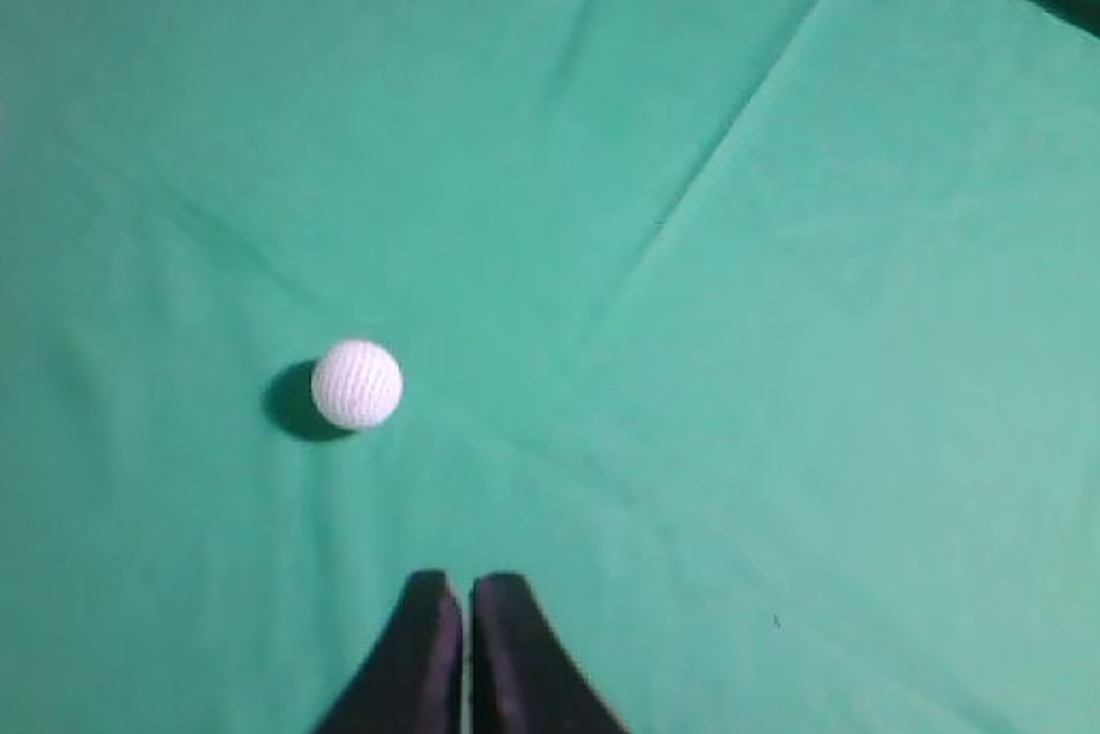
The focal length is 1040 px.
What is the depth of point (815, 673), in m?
0.45
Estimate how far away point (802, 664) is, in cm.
45.0
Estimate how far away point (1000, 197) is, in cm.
53.0
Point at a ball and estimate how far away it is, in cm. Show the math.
Position in the image: (357, 380)
Edge pixels: (312, 385), (401, 385)
Apparent size = 401 - 312 = 89 px
Physical size ≈ 4.0 cm
Depth = focal length × physical size / apparent size = 1040 × 4.0 / 89 = 46.7 cm
